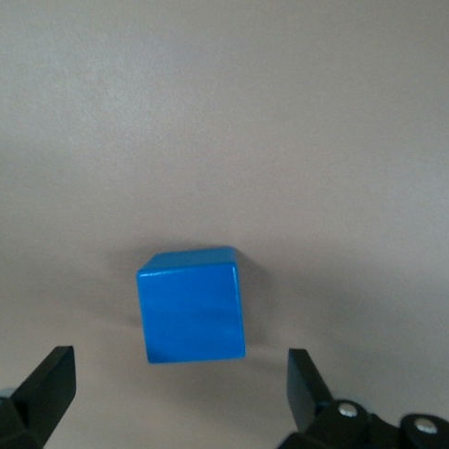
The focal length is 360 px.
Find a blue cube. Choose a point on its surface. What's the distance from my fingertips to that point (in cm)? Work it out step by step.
Where the fingertips would meet: pixel (185, 357), depth ≈ 16.4 cm
Blue cube: pixel (192, 304), depth ≈ 17.7 cm
Forward = object depth − fingertip depth = 17.7 − 16.4 = 1.3 cm
Right of the fingertips ≈ 0.3 cm
Down from the fingertips ≈ -2.1 cm
Total distance = √(forward² + right² + down²) = √(1.3² + 0.3² + (-2.1)²) = 2.5 cm
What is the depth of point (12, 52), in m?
0.216
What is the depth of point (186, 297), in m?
0.177
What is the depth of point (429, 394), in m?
0.228
